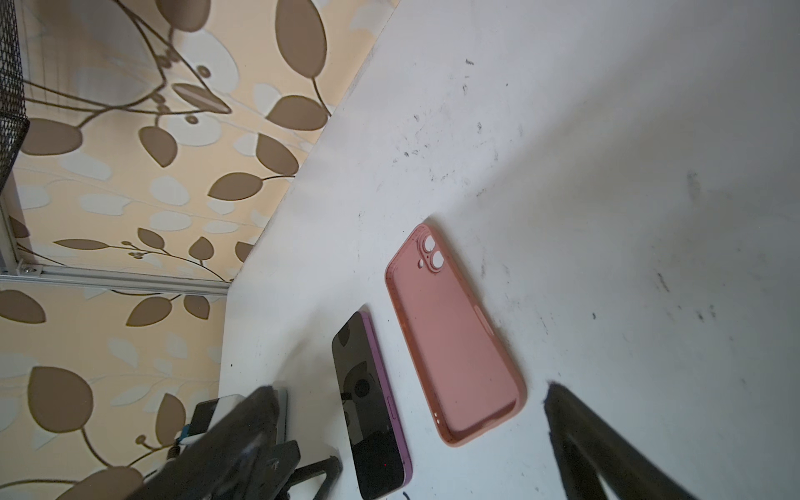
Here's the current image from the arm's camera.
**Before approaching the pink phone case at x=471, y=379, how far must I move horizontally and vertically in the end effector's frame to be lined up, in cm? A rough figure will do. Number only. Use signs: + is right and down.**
4, 8

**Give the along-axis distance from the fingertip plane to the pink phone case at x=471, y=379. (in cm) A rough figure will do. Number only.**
7

